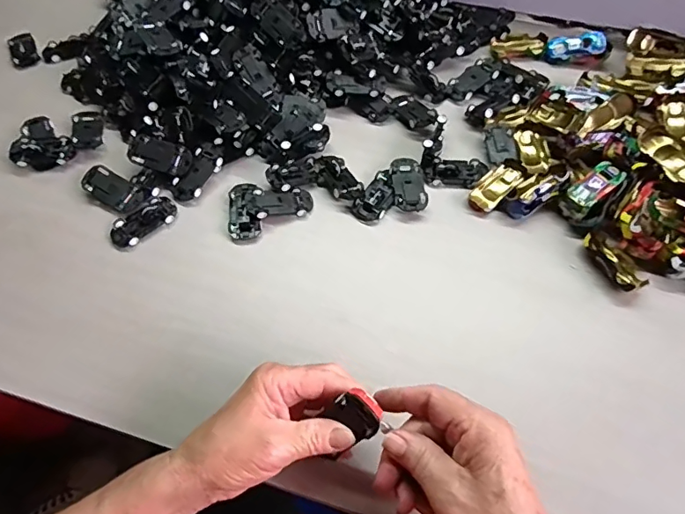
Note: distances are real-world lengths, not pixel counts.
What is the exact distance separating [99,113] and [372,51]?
0.309 metres

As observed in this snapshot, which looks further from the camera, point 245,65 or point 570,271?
point 245,65

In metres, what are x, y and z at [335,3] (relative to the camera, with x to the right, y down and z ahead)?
(-0.007, -0.268, 0.522)

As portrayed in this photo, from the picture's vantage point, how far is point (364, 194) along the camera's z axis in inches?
18.98

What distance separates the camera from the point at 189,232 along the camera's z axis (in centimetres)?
47.0

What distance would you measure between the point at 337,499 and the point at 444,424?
0.121 metres

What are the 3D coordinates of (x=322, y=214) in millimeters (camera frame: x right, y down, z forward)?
(-19, -42, 482)

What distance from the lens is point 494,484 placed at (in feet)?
0.862

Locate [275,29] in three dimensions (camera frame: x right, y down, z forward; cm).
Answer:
(-6.9, -23.3, 50.5)

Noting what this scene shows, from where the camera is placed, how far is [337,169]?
488 millimetres

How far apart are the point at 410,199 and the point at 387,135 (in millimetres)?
101

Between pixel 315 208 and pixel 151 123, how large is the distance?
0.635ft

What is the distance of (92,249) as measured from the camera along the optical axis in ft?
1.511

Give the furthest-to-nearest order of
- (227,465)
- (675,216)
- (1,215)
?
(1,215) > (675,216) > (227,465)

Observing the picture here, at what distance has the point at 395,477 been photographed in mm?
300

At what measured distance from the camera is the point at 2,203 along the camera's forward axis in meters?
0.496

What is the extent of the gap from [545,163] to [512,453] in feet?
1.064

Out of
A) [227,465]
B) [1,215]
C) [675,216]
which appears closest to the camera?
[227,465]

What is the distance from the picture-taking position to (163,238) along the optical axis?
1.539 feet

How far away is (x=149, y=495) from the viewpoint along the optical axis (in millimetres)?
299

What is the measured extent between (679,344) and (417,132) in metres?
0.308

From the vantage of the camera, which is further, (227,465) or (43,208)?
(43,208)

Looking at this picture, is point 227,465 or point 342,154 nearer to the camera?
point 227,465
